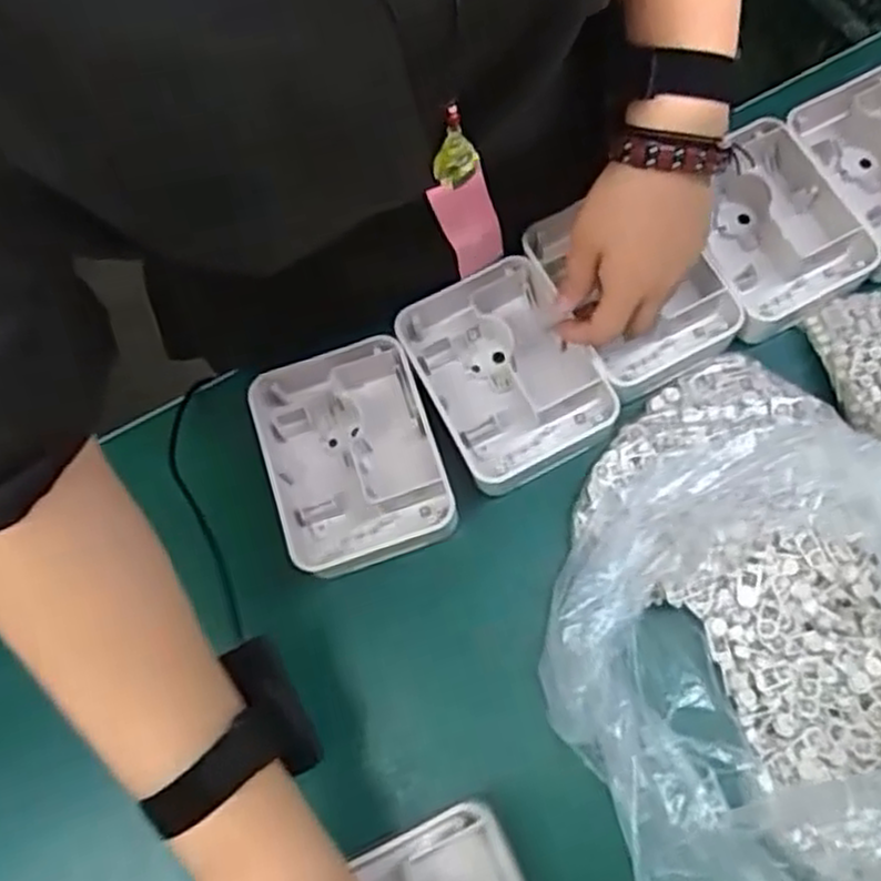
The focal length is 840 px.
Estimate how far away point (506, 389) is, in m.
0.511
